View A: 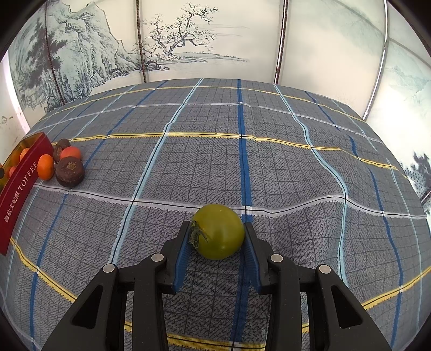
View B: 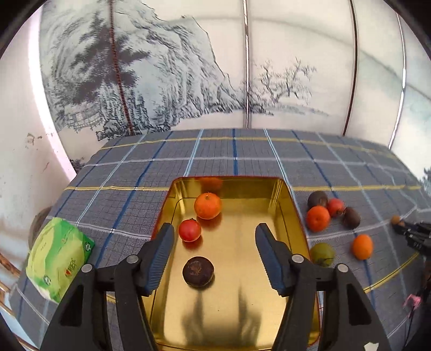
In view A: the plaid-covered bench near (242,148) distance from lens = 7.6 inches
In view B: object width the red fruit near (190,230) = 1.2 inches
